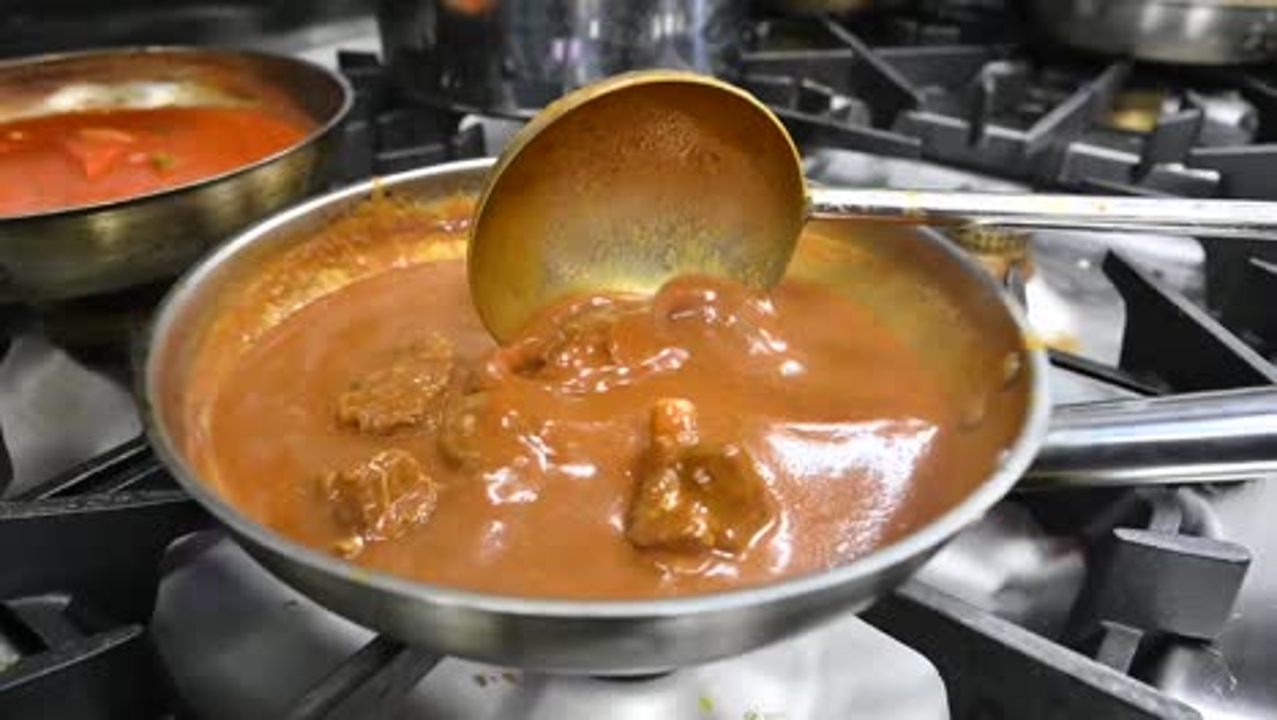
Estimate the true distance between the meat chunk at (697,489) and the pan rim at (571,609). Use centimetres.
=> 8.8 centimetres
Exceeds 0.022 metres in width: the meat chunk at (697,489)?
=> yes
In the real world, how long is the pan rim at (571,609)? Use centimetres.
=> 22.6 centimetres
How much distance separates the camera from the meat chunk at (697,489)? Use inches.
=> 17.6 inches
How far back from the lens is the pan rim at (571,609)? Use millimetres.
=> 370 millimetres
